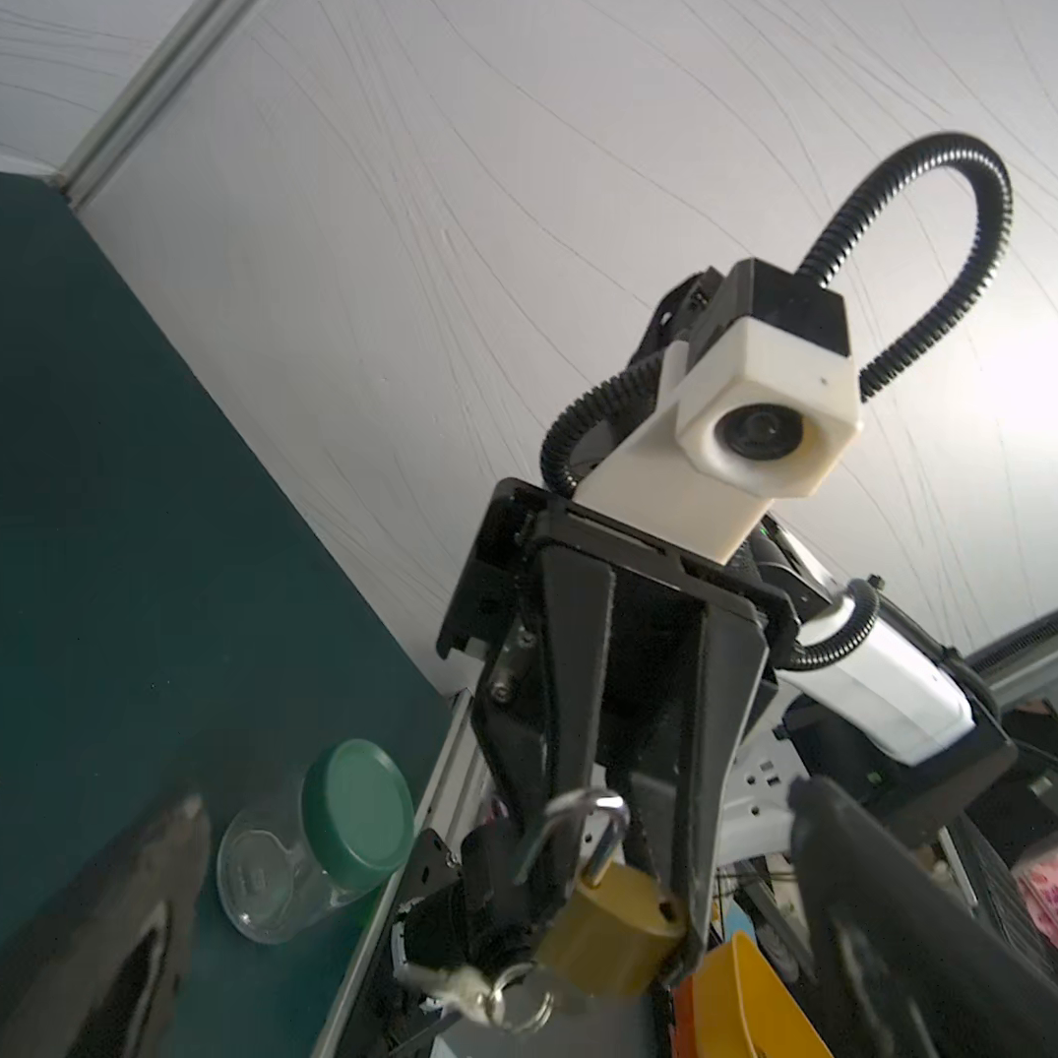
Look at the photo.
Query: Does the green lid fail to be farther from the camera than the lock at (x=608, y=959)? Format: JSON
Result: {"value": "no"}
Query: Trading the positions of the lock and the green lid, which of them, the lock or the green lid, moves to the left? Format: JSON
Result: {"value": "the lock"}
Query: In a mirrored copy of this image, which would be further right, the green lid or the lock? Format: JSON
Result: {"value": "the green lid"}
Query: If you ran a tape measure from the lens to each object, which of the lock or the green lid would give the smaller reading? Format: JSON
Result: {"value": "the lock"}
